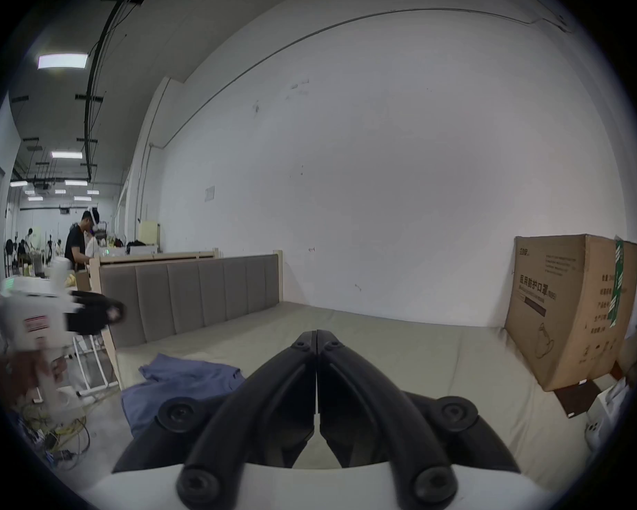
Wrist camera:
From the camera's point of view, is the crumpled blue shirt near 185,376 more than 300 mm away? Yes.
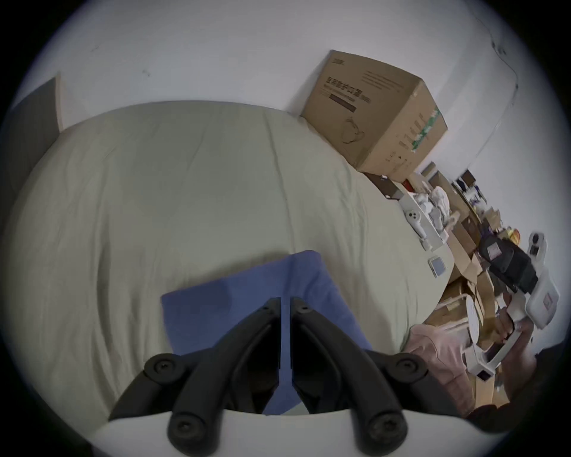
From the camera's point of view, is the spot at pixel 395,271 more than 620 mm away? No.
